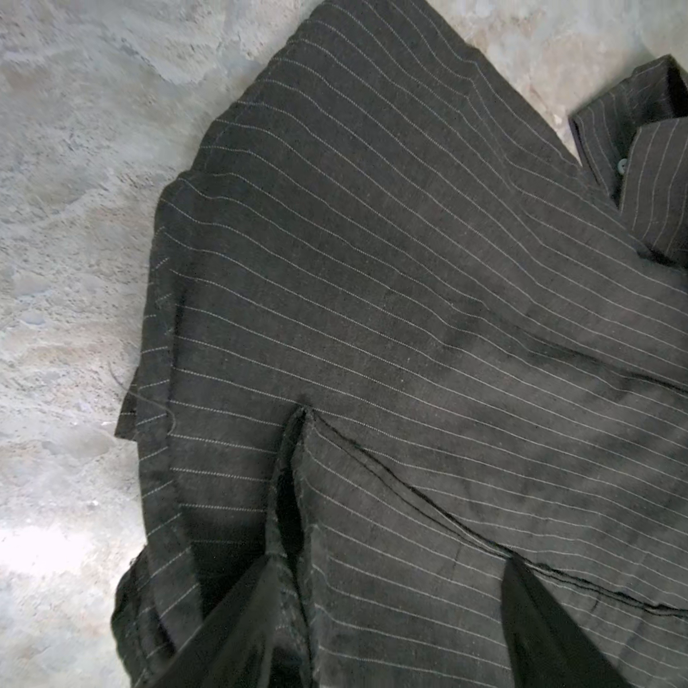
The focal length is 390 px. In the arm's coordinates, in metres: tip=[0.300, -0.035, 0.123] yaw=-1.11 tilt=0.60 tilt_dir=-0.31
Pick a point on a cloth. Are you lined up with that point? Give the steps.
Cloth: at (451, 331)
Spot straight below the gripper: (296, 462)
Error right in the image ~ 0.100 m
Error up in the image ~ 0.057 m
Image right, in the arm's axes = (cos(yaw), sin(yaw)) = (cos(-1.11), sin(-1.11)) = (0.445, -0.896)
Image up, in the arm's axes = (-sin(yaw), cos(yaw)) = (0.896, 0.445)
Move = error right * image right + error up * image up = 0.100 * (0.445, -0.896) + 0.057 * (0.896, 0.445) = (0.096, -0.064) m
Goal = tip + move = (0.300, -0.035) + (0.096, -0.064) = (0.396, -0.099) m
Distance to move = sqrt(0.096**2 + (-0.064)**2) = 0.115 m
Lined up (within 0.02 m)? 0.115 >= 0.02, so no
